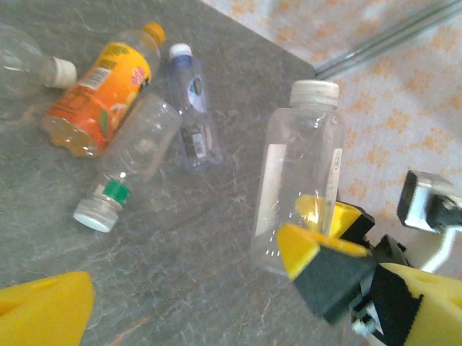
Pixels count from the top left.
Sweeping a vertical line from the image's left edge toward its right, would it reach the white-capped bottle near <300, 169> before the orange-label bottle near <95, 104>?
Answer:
no
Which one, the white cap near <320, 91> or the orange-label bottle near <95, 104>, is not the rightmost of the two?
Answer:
the orange-label bottle
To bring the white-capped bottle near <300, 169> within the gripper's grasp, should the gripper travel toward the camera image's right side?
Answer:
yes
